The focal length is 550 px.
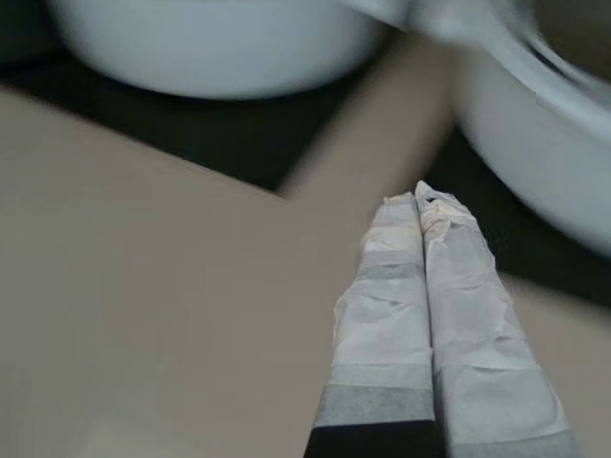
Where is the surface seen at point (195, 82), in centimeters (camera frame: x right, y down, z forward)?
(-9.4, -12.8, 49.8)

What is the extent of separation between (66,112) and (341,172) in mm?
260

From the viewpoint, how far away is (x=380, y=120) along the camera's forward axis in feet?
1.623

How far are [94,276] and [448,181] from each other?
27.6 cm

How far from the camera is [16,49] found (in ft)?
1.953

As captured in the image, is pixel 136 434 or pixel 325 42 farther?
pixel 325 42

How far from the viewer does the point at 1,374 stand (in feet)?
1.176

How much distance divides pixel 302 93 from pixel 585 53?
0.830 feet

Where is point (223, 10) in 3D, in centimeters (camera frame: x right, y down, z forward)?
(-6.2, -17.1, 44.1)

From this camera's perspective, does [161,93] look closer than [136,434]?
No

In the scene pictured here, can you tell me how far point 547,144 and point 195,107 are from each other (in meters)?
0.316

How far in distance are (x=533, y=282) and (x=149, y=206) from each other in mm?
299

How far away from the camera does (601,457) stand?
29.8 centimetres

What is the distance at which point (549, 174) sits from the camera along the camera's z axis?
0.376 m

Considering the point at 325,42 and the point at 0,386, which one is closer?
the point at 0,386

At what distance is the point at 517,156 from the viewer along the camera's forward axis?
39.5cm

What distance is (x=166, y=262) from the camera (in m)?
0.413

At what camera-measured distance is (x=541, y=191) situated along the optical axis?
1.279ft

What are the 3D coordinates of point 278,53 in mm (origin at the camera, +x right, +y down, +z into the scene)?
(-22, -152, 482)

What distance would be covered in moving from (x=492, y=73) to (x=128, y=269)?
302 mm

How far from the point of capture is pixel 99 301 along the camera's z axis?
394mm
